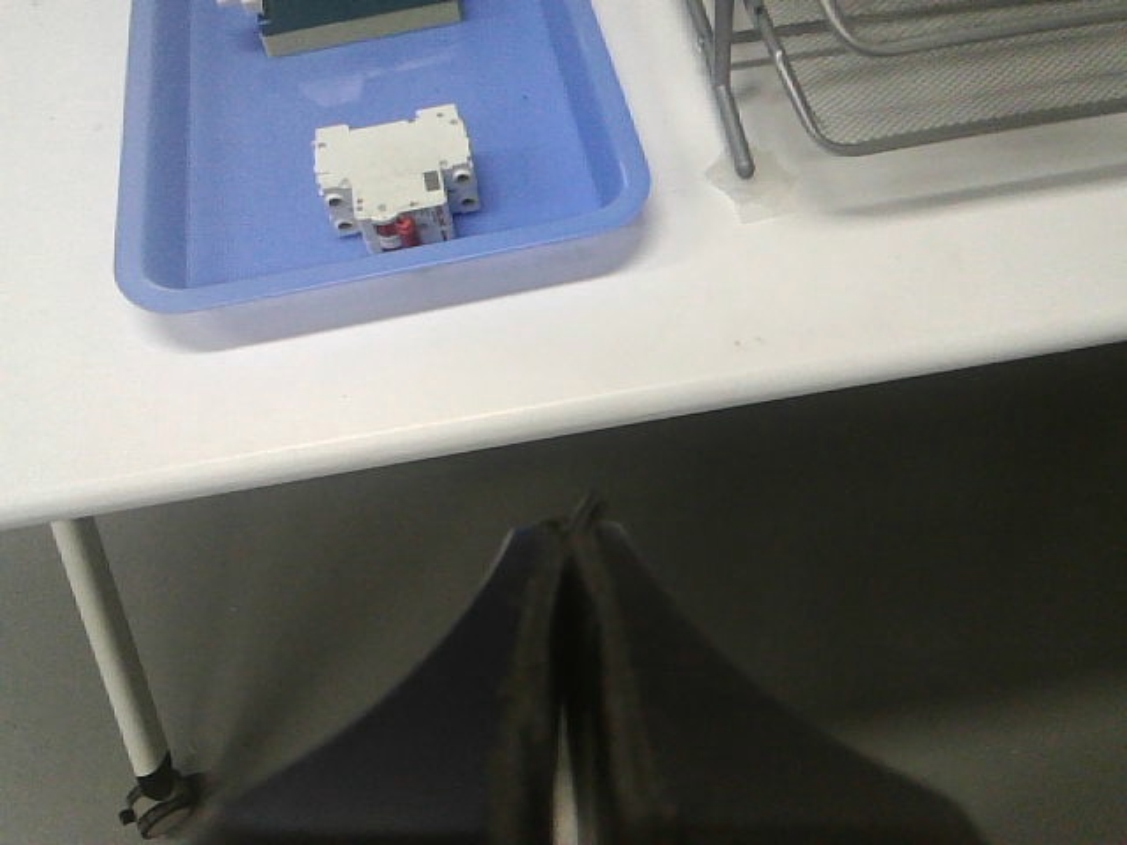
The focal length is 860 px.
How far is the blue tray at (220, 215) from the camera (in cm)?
43.9
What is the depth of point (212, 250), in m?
0.45
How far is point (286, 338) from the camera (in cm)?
42.1
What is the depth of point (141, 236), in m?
0.42
